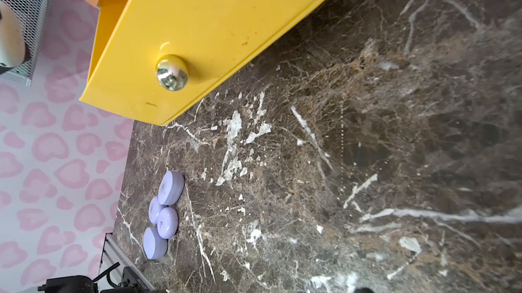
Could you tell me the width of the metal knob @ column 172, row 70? I'd say 2.1 cm.
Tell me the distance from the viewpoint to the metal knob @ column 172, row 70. Around 16.4 cm.
